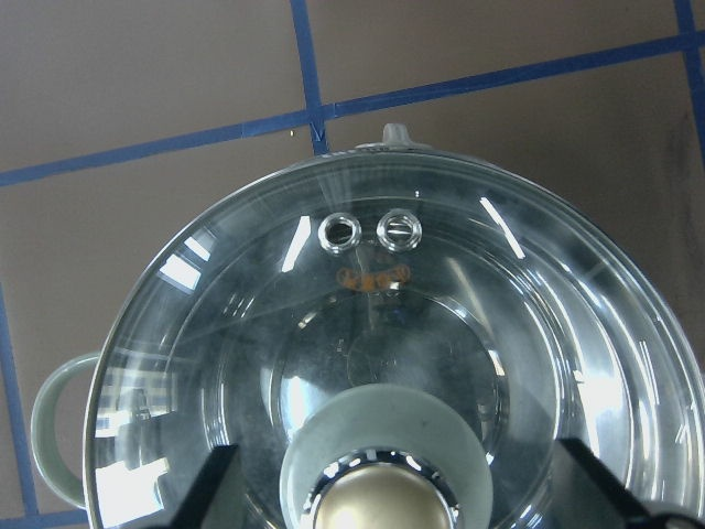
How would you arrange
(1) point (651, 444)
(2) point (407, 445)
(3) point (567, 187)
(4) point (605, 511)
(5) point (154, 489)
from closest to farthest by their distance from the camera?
(4) point (605, 511), (2) point (407, 445), (1) point (651, 444), (5) point (154, 489), (3) point (567, 187)

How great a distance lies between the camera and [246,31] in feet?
1.120

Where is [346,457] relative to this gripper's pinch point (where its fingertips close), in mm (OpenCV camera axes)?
(-14, -6, -20)

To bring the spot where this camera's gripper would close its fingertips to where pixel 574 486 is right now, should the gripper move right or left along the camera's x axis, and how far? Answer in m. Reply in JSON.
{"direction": "right", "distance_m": 0.042}

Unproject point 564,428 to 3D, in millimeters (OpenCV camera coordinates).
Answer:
(90, 73, 222)

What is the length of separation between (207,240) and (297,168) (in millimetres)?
47

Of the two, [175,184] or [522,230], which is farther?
[175,184]

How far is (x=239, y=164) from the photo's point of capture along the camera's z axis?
34.1cm

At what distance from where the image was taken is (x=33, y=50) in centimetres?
35.4

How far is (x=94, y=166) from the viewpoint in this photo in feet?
1.144

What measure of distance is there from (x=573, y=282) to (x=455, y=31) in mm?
206

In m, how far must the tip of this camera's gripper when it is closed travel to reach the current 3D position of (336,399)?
0.024

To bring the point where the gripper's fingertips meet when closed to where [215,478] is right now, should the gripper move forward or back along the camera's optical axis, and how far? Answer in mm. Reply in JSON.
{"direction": "back", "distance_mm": 32}

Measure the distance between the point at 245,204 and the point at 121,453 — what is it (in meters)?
0.114

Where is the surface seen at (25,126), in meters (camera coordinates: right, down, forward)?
(-0.233, -0.094, 0.353)

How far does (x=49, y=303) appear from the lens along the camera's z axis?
0.350 meters

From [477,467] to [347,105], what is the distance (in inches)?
9.75

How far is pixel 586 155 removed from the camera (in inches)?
12.68

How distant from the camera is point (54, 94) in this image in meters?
0.352

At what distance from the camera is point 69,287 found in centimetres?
34.9

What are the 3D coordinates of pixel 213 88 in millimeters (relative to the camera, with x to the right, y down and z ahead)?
(-98, -116, 343)

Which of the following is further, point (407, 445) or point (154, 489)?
point (154, 489)

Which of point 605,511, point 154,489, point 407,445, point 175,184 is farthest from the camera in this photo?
point 175,184

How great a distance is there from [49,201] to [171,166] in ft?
0.297

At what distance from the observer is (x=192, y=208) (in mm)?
342

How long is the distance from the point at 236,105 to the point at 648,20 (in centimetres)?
27.1

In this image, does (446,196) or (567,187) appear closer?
(446,196)
